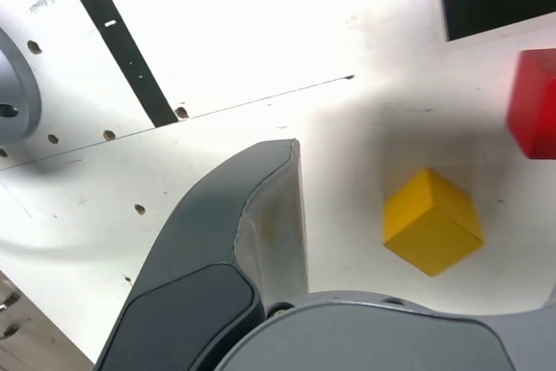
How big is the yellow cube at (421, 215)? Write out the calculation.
Actual span ≈ 5.5 cm
Edge pixels: (399, 189), (460, 259)
Span in the image = √((460 − 399)² + (259 − 189)²) = 93 px
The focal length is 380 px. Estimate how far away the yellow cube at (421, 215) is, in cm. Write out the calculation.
Distance = focal length × actual span ÷ span in the image = 380 × 5.5 ÷ 93 = 22.5 cm
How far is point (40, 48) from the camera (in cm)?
24.1
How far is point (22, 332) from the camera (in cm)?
222.7
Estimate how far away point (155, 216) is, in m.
0.307
